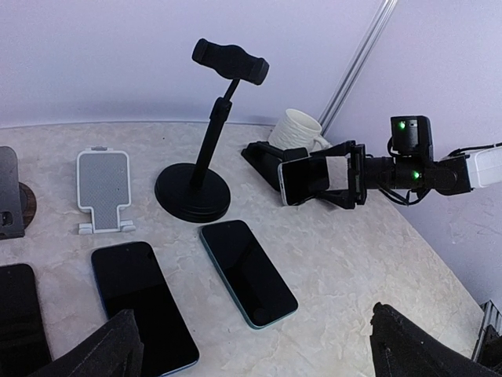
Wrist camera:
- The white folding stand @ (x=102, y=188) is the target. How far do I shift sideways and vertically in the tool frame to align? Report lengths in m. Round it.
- The gripper should go 0.17 m to the left and 0.04 m down.
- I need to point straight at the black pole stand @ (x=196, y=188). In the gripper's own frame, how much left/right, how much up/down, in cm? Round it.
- The sideways and vertical offset from the gripper's axis to the black pole stand @ (x=196, y=188) is 8 cm to the left and 8 cm down.
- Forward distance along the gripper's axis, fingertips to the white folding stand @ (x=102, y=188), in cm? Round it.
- Approx. 20 cm.
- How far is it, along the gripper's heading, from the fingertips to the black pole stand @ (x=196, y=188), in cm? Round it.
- I'd say 29 cm.
